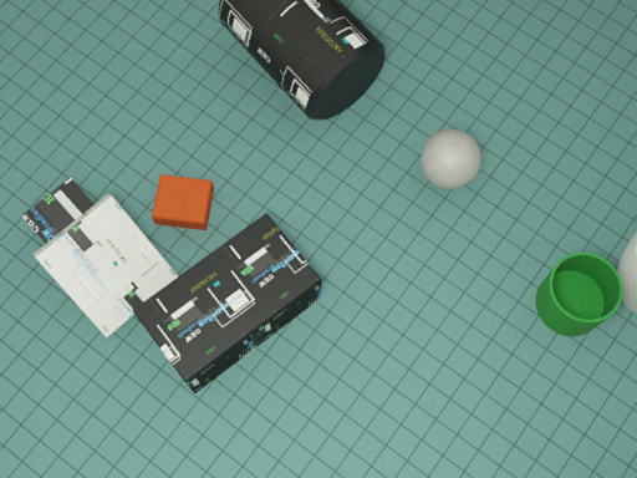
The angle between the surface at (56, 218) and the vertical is 90 degrees.
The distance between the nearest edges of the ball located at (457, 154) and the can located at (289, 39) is 6 cm.
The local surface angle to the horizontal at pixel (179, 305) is 0 degrees.
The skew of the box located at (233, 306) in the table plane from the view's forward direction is 53 degrees.
